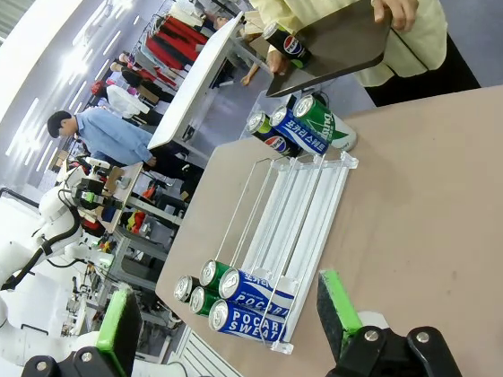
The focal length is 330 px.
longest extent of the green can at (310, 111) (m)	0.140
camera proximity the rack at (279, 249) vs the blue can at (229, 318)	blue can
